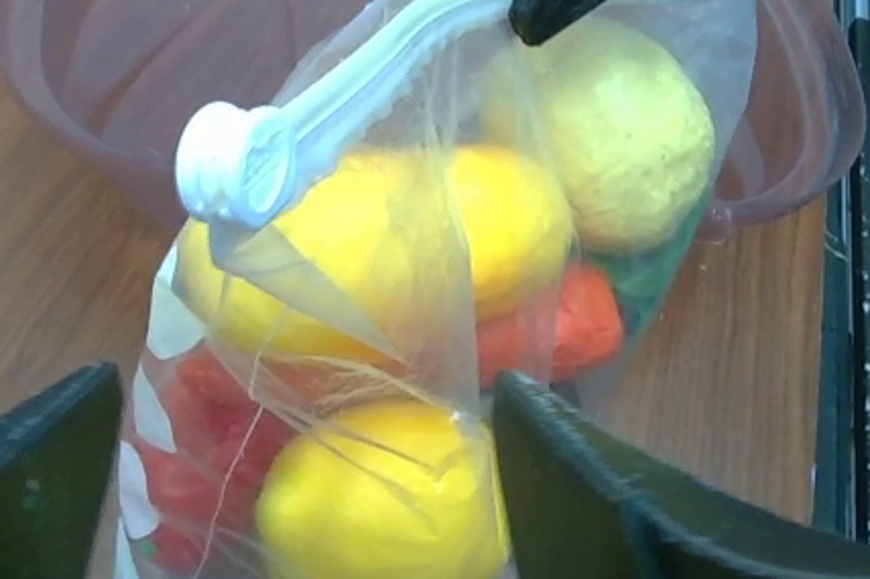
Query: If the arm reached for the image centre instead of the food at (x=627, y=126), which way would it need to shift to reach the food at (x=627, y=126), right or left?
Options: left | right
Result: right
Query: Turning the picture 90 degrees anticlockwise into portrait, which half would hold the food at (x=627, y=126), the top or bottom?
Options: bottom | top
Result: top
